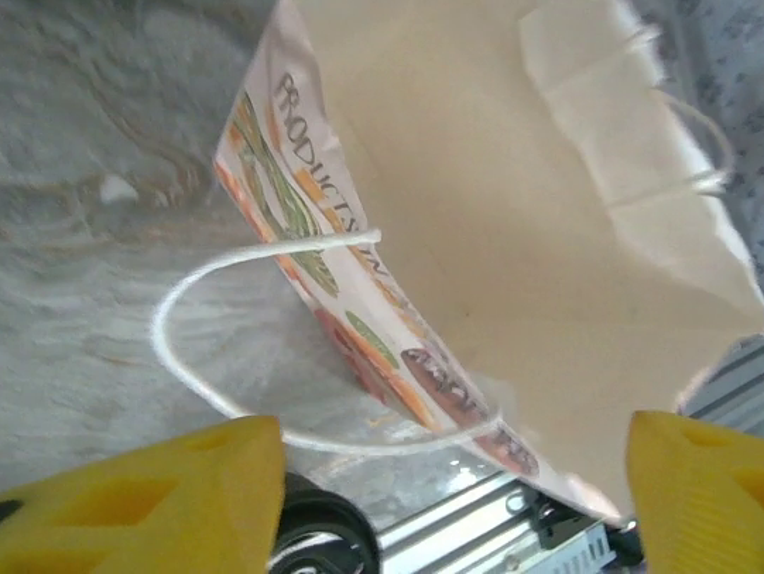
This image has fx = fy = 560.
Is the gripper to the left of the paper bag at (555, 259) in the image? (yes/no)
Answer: Yes.
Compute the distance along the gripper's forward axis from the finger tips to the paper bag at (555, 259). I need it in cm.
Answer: 22.9 centimeters.
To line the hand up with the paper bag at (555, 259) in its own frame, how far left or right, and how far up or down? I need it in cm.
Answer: 6.3 centimeters to the right, then 8.6 centimeters down.
